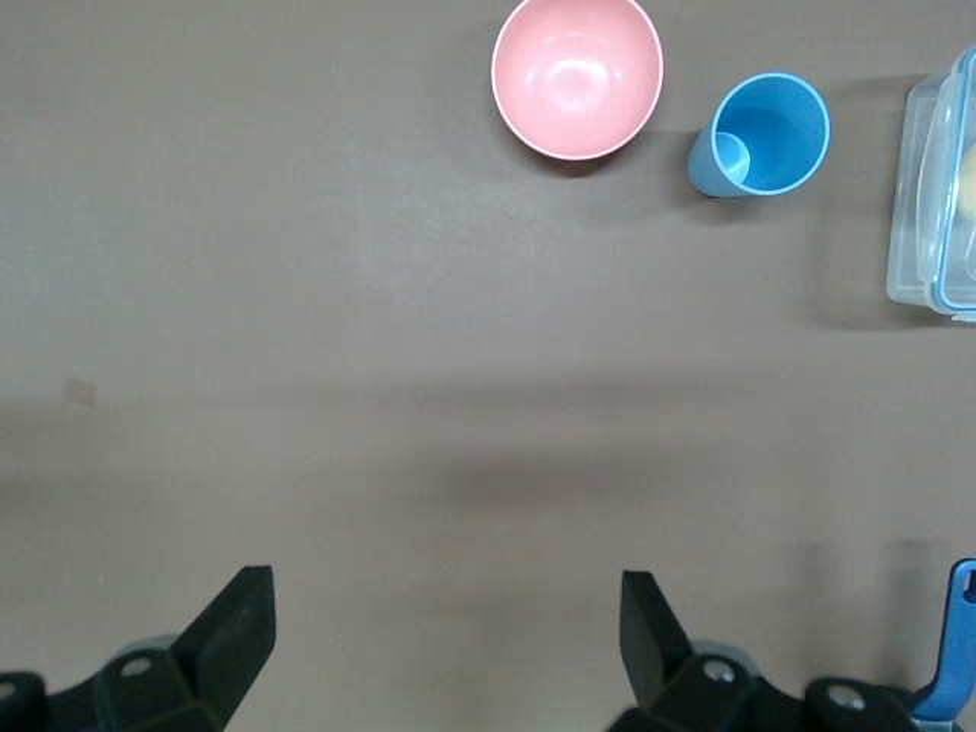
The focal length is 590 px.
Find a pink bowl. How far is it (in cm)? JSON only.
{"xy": [577, 64], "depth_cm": 50.5}
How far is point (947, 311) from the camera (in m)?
0.47
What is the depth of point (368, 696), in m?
0.61
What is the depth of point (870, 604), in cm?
57.8
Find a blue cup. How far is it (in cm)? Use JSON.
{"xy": [764, 144], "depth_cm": 49.3}
